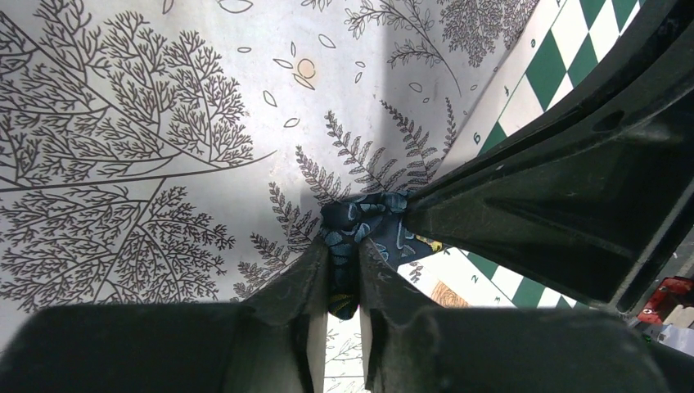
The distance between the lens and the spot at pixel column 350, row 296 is 13.7 cm.
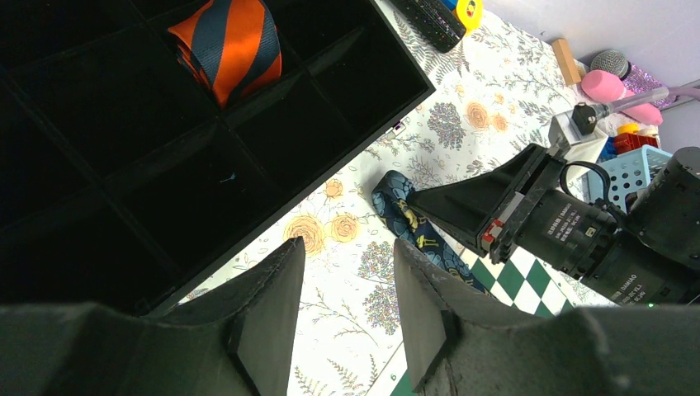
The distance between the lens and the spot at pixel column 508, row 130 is 48.5 cm.
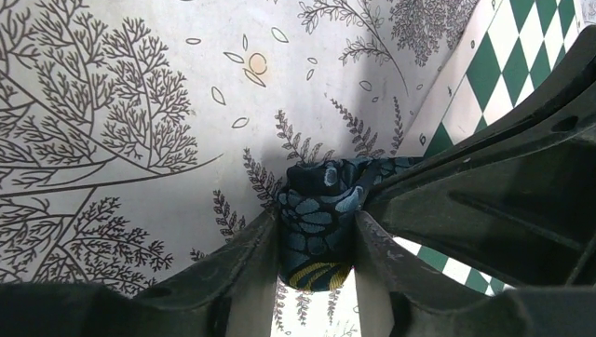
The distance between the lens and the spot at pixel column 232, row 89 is 13.5 cm.
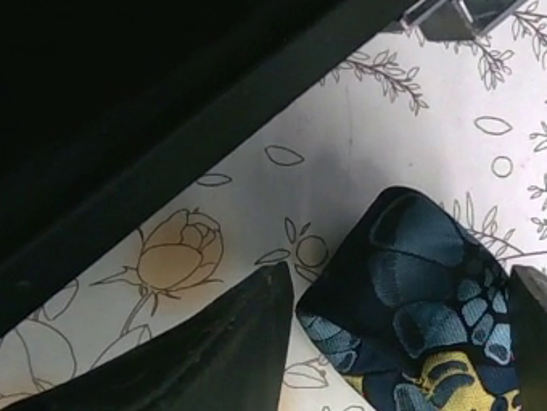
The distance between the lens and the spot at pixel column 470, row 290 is 14.7 cm.
